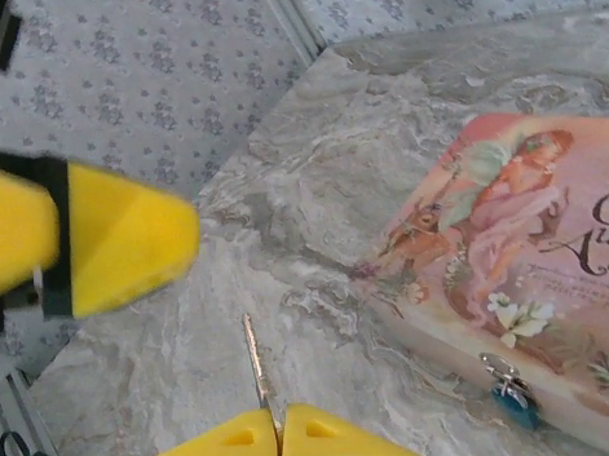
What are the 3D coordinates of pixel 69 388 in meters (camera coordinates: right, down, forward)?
(-0.292, 0.199, 0.601)

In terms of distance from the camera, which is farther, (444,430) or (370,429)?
(370,429)

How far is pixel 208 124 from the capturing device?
2.692 feet

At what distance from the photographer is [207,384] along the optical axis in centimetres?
48.5

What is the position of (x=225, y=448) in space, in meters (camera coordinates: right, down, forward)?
(-0.012, 0.033, 0.074)

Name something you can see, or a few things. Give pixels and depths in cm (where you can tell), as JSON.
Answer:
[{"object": "pink box", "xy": [556, 244], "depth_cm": 29.4}, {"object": "padlock", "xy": [511, 397], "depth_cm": 28.8}, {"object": "key", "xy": [259, 367]}]

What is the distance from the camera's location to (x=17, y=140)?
0.648 m

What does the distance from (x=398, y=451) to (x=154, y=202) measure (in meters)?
0.116

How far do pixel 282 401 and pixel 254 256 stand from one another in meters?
0.199

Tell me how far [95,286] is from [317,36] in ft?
2.663

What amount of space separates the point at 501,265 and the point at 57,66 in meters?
0.623

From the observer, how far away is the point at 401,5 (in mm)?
738

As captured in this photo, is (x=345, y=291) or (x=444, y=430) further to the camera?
(x=345, y=291)

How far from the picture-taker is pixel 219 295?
0.567 m

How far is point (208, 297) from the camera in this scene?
1.883 ft

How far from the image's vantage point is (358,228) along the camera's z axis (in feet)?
1.715

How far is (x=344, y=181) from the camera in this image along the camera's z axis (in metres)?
0.589
